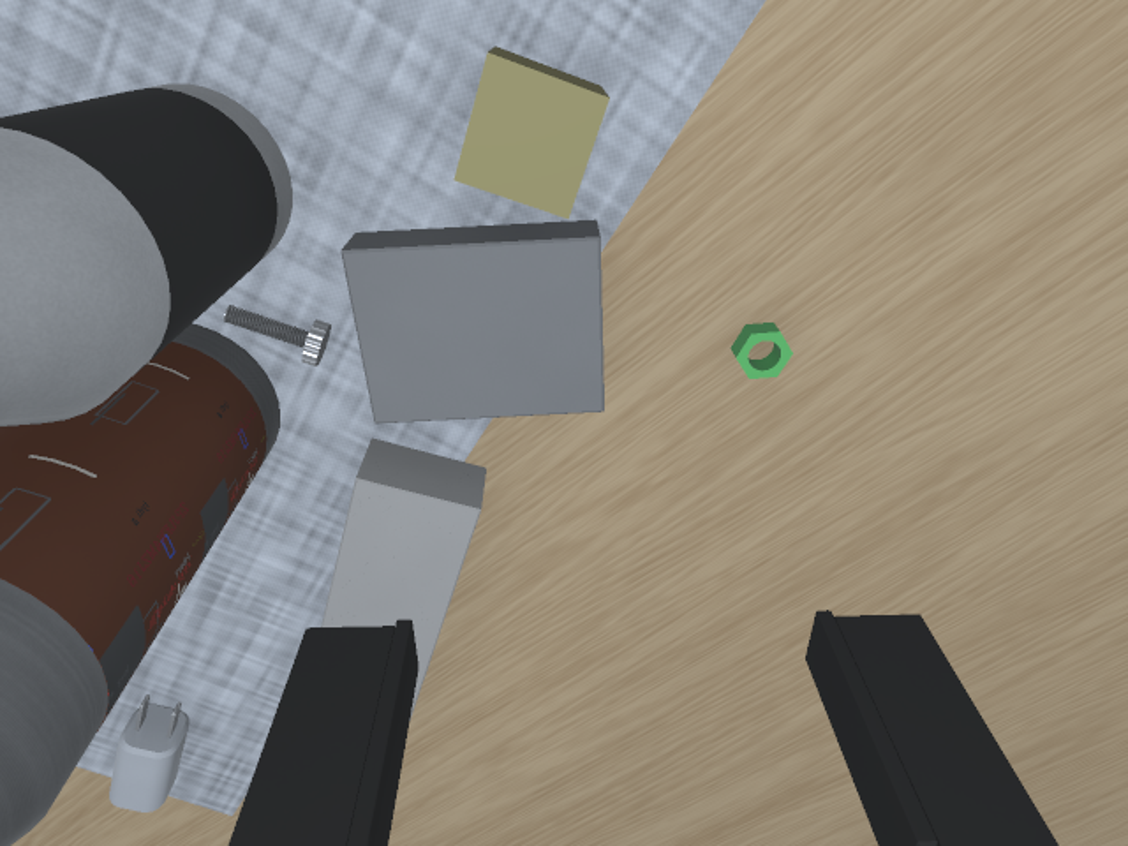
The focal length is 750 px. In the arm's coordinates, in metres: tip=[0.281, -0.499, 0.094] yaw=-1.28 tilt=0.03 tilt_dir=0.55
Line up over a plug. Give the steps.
Plug: pixel (148, 756)
Spot straight below the gripper: (580, 332)
Offset right in the picture ≈ -0.175 m
Offset up in the picture ≈ -0.183 m
Picture right, in the arm's axes = (cos(yaw), sin(yaw)) = (cos(-1.28), sin(-1.28)) = (0.287, -0.958)
Picture up, in the arm's axes = (-sin(yaw), cos(yaw)) = (0.958, 0.287)
Move = offset right · picture right + offset up · picture up = -0.175 · (0.287, -0.958) + (-0.183) · (0.958, 0.287) = (-0.226, 0.115) m
Goal = tip + move = (0.281, -0.499) + (-0.226, 0.115) = (0.055, -0.384) m
Distance to move = √((-0.226)² + 0.115²) = 0.254 m
Lined up to begin with (within 0.02 m)? 0.254 ≥ 0.02, so no
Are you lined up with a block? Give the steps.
Block: pixel (531, 133)
Spot straight below the gripper: (580, 332)
Offset right in the picture ≈ -0.013 m
Offset up in the picture ≈ 0.057 m
Picture right, in the arm's axes = (cos(yaw), sin(yaw)) = (cos(-1.28), sin(-1.28)) = (0.287, -0.958)
Picture up, in the arm's axes = (-sin(yaw), cos(yaw)) = (0.958, 0.287)
Move = offset right · picture right + offset up · picture up = -0.013 · (0.287, -0.958) + 0.057 · (0.958, 0.287) = (0.051, 0.029) m
Goal = tip + move = (0.281, -0.499) + (0.051, 0.029) = (0.332, -0.470) m
Distance to move = √(0.051² + 0.029²) = 0.059 m
Lined up (within 0.02 m)? 0.059 ≥ 0.02, so no
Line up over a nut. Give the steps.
Nut: pixel (771, 360)
Spot straight below the gripper: (580, 332)
Offset right in the picture ≈ 0.064 m
Offset up in the picture ≈ -0.018 m
Picture right, in the arm's axes = (cos(yaw), sin(yaw)) = (cos(-1.28), sin(-1.28)) = (0.287, -0.958)
Picture up, in the arm's axes = (-sin(yaw), cos(yaw)) = (0.958, 0.287)
Move = offset right · picture right + offset up · picture up = 0.064 · (0.287, -0.958) + (-0.018) · (0.958, 0.287) = (0.001, -0.066) m
Goal = tip + move = (0.281, -0.499) + (0.001, -0.066) = (0.282, -0.565) m
Distance to move = √(0.001² + (-0.066)²) = 0.066 m
Lined up to begin with (within 0.02 m)? 0.066 ≥ 0.02, so no
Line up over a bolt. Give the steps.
Bolt: pixel (284, 332)
Spot straight below the gripper: (580, 332)
Offset right in the picture ≈ -0.092 m
Offset up in the picture ≈ -0.004 m
Picture right, in the arm's axes = (cos(yaw), sin(yaw)) = (cos(-1.28), sin(-1.28)) = (0.287, -0.958)
Picture up, in the arm's axes = (-sin(yaw), cos(yaw)) = (0.958, 0.287)
Move = offset right · picture right + offset up · picture up = -0.092 · (0.287, -0.958) + (-0.004) · (0.958, 0.287) = (-0.030, 0.087) m
Goal = tip + move = (0.281, -0.499) + (-0.030, 0.087) = (0.251, -0.412) m
Distance to move = √((-0.030)² + 0.087²) = 0.092 m
Lined up to begin with (within 0.02 m)? 0.092 ≥ 0.02, so no
